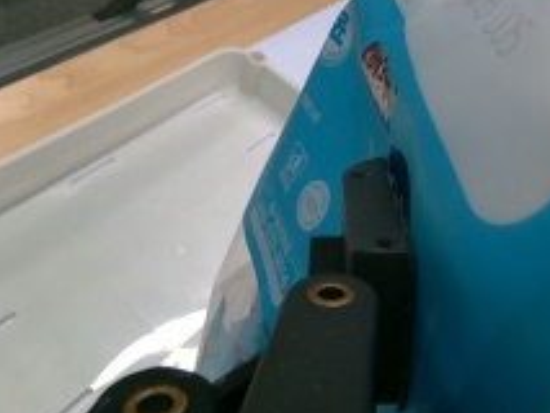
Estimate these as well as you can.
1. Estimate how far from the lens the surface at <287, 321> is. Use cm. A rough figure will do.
About 7 centimeters from the camera.
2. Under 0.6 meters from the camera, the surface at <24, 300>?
Yes
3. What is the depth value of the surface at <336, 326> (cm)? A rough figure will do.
Estimated at 7 centimeters.
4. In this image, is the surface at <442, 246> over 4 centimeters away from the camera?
Yes
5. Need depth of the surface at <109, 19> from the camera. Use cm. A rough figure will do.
154 centimeters, roughly.
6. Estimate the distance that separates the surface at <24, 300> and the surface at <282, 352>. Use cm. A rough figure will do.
Somewhere around 32 centimeters.
